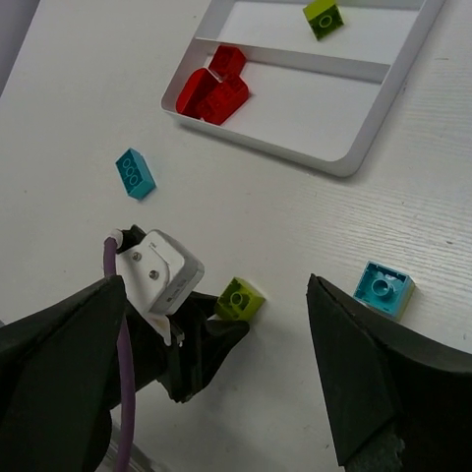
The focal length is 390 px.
The white tray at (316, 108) has a depth from the camera of 15.9 inches.
Relative to my fingers, the white tray is on my right.
The distance from the fingertips to the yellow-green lego at (239, 302) is 8.9 inches.
